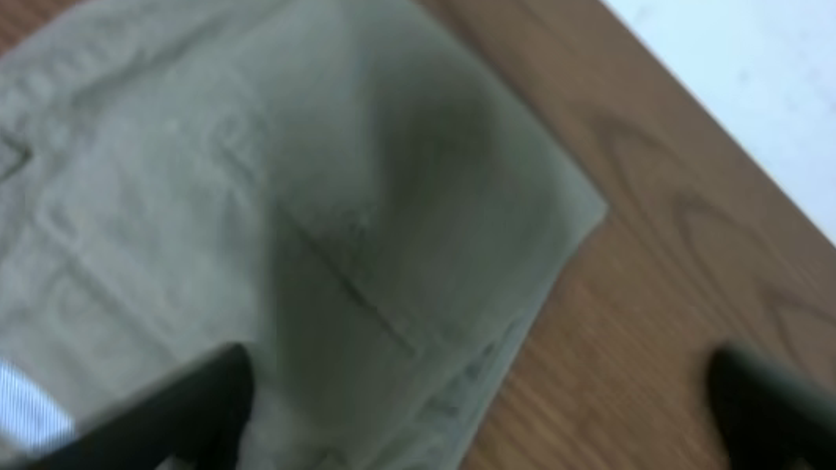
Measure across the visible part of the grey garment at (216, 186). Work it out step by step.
Real size ~ 26.4 cm
Edge pixels: (48, 27), (474, 430)
Size in pixels = sqrt((474 - 48)**2 + (430 - 27)**2) = 586 px
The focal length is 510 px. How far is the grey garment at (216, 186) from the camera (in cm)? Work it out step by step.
Distance from the camera = focal length * real size / size in pixels = 510 * 26.4 / 586 = 23.0 cm
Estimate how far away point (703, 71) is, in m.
0.413
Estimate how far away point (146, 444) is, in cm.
6.7
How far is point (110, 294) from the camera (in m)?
0.196
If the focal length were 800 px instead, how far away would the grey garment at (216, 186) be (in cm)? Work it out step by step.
Distance from the camera = focal length * real size / size in pixels = 800 * 26.4 / 586 = 36.0 cm
